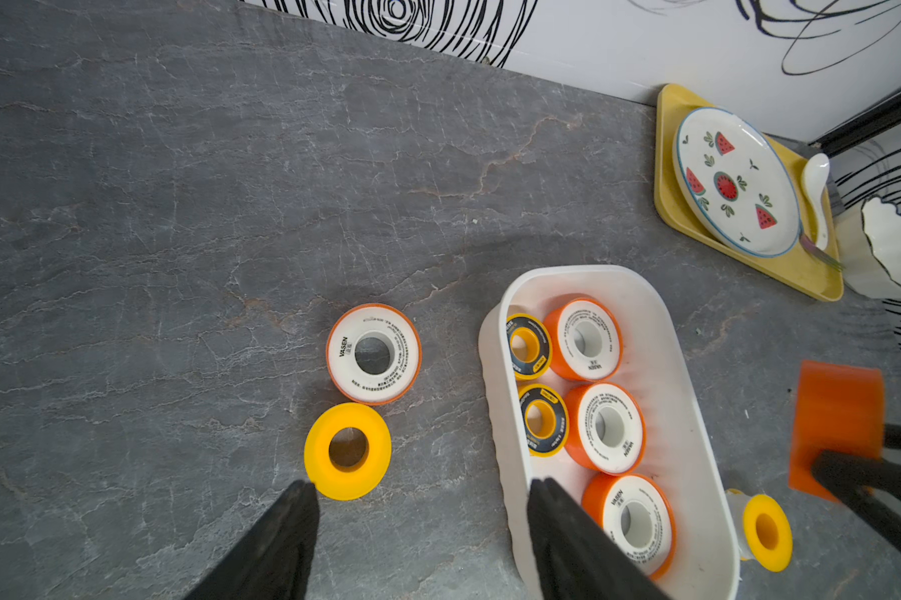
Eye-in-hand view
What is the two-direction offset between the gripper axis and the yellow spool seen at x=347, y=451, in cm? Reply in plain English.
The sideways and vertical offset from the gripper's axis to the yellow spool seen at x=347, y=451 is 5.5 centimeters left and 11.6 centimeters down.
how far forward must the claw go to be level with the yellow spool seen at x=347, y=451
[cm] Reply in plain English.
Depth-wise, along the approach, the yellow spool seen at x=347, y=451 lies in front of the fingers by 11.3 centimeters.
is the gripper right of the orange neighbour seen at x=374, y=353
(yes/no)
yes
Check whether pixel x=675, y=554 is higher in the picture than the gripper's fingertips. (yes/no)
No.
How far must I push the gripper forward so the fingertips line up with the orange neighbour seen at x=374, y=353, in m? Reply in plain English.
For the fingertips to be even with the orange neighbour seen at x=374, y=353, the arm must advance 0.165 meters.
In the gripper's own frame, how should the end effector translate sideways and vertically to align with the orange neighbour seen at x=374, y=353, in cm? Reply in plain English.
To line the gripper up with the orange neighbour seen at x=374, y=353 in its own frame, it should move 3.8 centimeters left and 7.0 centimeters down.
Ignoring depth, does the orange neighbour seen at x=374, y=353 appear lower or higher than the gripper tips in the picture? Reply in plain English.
The orange neighbour seen at x=374, y=353 is higher in the picture.
